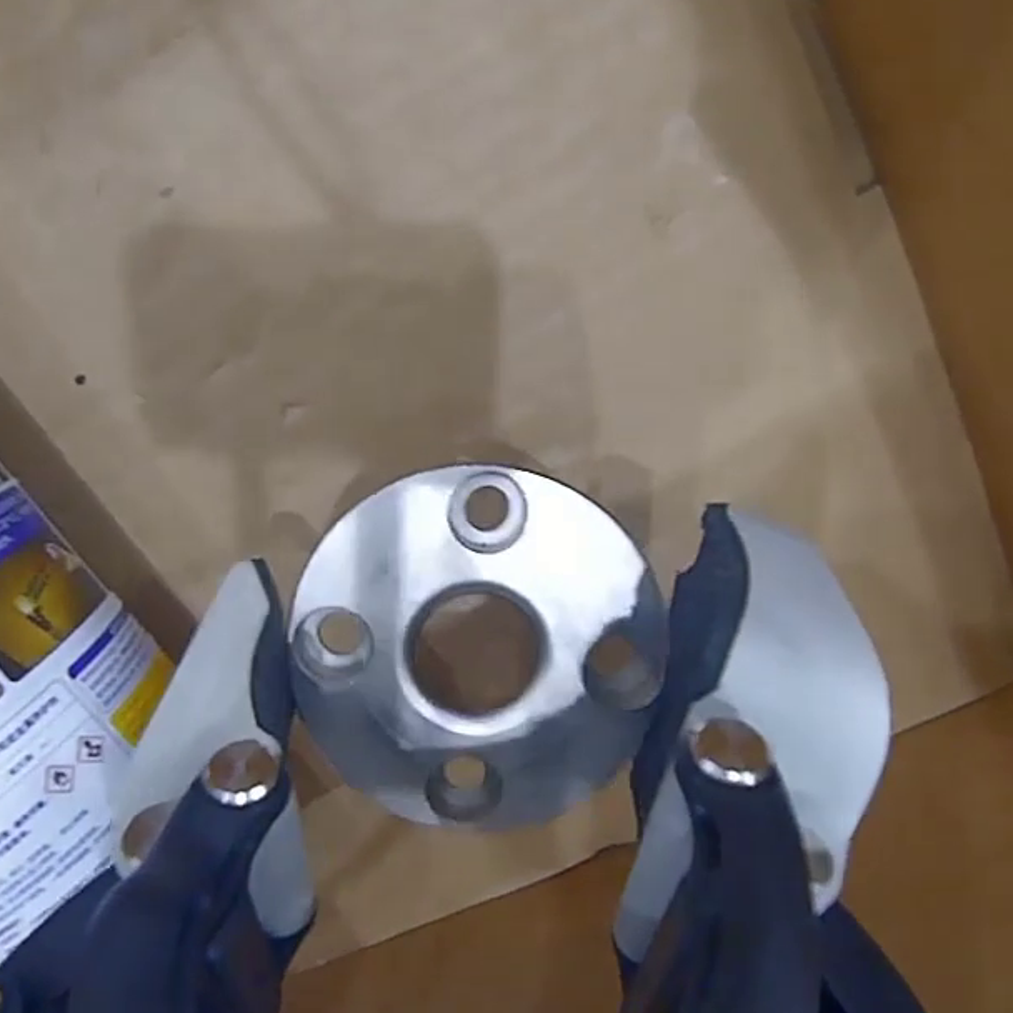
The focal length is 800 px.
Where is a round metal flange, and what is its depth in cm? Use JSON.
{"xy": [508, 745], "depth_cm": 11.0}
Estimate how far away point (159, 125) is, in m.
0.127
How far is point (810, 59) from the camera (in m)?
0.121
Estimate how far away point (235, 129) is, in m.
0.127
